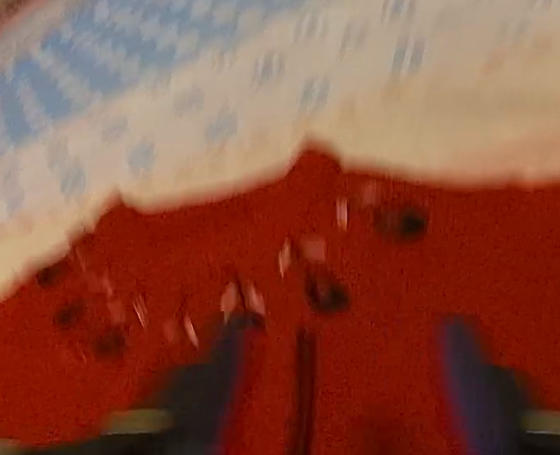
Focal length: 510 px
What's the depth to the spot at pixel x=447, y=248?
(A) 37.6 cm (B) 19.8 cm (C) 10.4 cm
(B) 19.8 cm

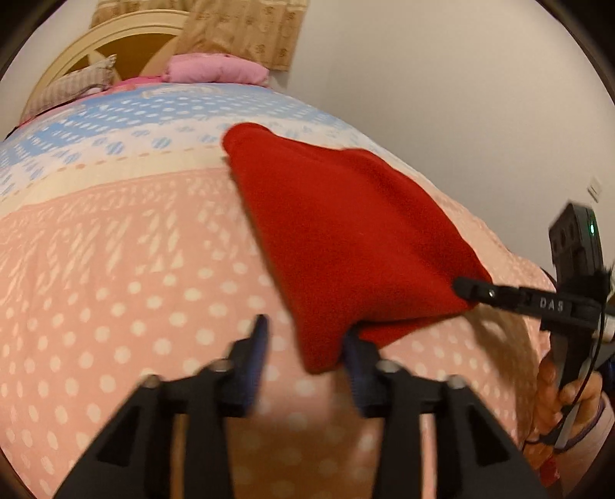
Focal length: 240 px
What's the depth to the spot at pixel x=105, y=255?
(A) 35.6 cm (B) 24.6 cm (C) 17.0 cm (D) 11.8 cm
(D) 11.8 cm

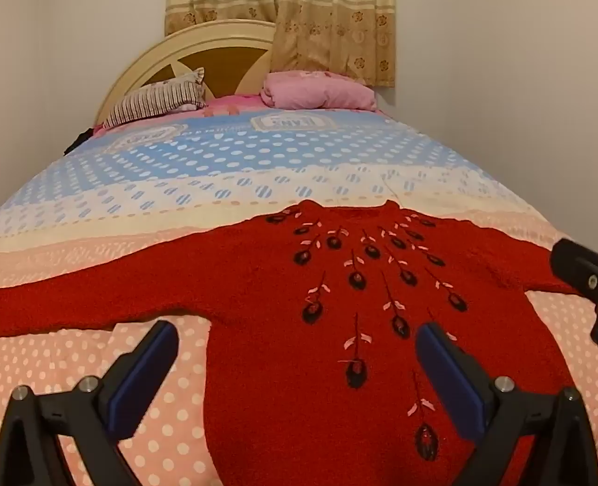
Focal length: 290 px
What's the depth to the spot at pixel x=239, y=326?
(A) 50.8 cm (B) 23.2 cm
(B) 23.2 cm

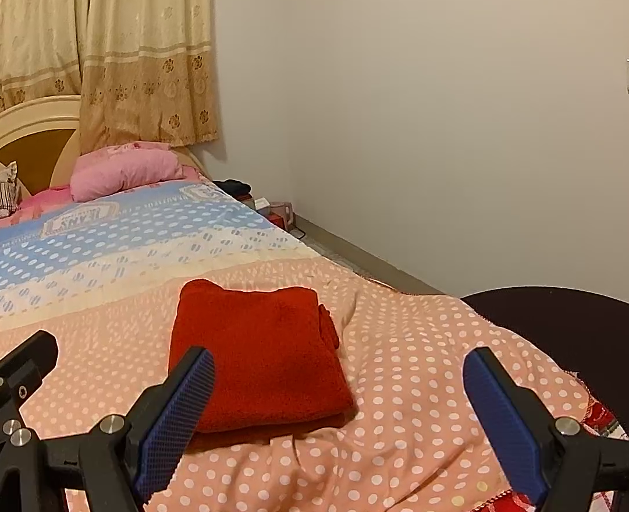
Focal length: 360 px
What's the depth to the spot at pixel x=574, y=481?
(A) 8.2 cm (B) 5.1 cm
(B) 5.1 cm

